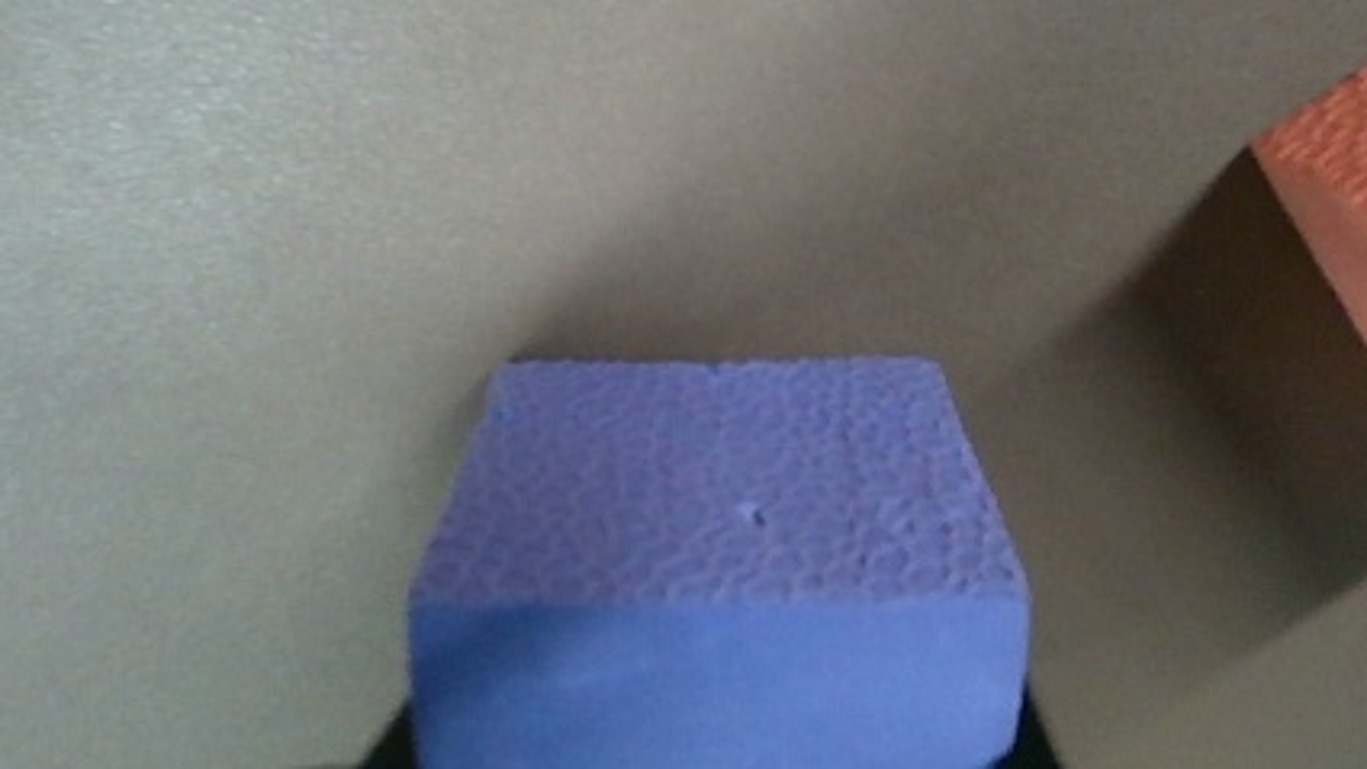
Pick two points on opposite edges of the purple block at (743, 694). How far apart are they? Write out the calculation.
True size ≈ 5.9 cm
Endpoints: (416, 694), (1021, 694)
Apparent size = 1021 − 416 = 605 px
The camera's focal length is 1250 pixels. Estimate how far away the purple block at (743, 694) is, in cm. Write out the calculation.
Distance from the camera = focal length × true size ÷ apparent size = 1250 × 5.9 ÷ 605 = 12.2 cm
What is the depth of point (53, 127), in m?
0.156
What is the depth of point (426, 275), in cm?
16.6
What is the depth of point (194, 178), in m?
0.159
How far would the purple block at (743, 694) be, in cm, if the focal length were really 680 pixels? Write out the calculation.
Distance from the camera = focal length × true size ÷ apparent size = 680 × 5.9 ÷ 605 = 6.6 cm
